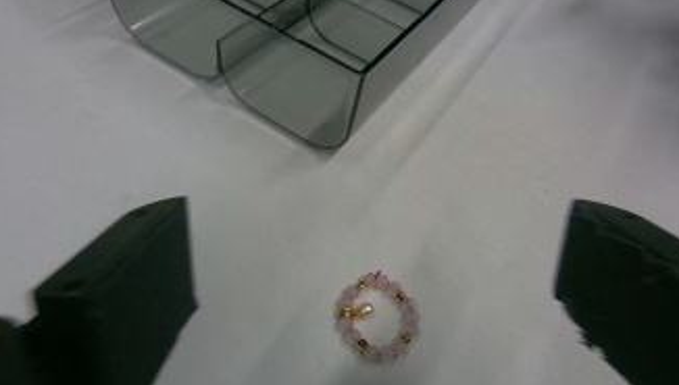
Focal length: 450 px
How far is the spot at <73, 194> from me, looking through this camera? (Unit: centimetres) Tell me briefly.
From where the picture was taken, the spot at <73, 194> is about 15.6 centimetres away.

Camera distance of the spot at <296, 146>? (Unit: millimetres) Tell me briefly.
Along the camera's viewing axis, the spot at <296, 146> is 184 millimetres out.

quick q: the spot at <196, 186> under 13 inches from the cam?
Yes.

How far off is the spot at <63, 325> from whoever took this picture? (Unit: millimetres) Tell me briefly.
The spot at <63, 325> appears at a camera distance of 62 millimetres.

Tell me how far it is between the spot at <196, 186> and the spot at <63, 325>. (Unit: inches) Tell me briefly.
Measured in 3D, the distance from the spot at <196, 186> to the spot at <63, 325> is 4.2 inches.

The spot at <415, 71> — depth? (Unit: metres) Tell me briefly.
From the lens, the spot at <415, 71> is about 0.224 metres away.

